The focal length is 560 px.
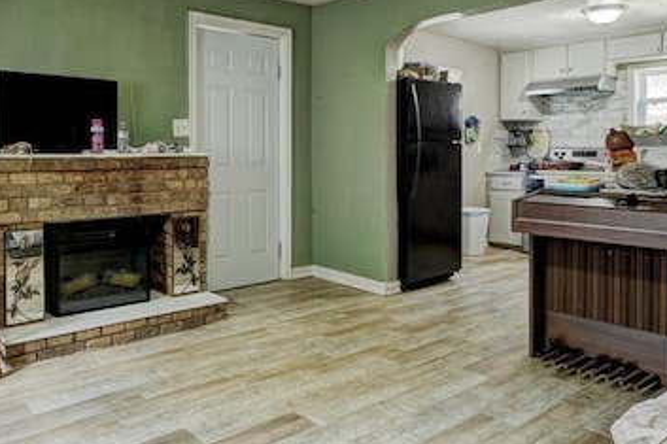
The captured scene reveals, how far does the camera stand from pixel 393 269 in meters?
4.84

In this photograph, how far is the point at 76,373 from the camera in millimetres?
2946

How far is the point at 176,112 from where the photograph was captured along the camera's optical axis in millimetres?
4171

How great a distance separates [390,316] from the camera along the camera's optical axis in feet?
13.7

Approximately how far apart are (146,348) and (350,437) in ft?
4.86

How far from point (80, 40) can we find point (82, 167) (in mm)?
981

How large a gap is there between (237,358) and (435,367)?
110 centimetres

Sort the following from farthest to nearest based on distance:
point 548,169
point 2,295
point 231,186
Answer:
point 548,169, point 231,186, point 2,295

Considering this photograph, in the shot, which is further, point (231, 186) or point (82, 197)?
point (231, 186)

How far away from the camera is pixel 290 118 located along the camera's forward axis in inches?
198

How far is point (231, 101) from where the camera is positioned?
15.2ft

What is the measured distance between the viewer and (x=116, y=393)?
273 centimetres

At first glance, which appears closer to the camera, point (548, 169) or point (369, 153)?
point (369, 153)

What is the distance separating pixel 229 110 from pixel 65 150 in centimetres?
155

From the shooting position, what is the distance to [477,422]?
2667 mm

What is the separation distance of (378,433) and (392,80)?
3.00m

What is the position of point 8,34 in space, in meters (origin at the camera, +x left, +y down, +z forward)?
(2.09, -1.20, 3.23)

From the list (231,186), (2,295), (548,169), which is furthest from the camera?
(548,169)

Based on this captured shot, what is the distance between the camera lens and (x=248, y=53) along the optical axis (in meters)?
4.68

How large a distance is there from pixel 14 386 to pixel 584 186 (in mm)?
3247

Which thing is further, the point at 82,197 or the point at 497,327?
the point at 497,327

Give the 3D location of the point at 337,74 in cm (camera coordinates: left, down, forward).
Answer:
(-2, -135, 496)

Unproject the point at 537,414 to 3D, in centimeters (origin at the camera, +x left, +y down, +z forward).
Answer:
(-90, 84, 278)
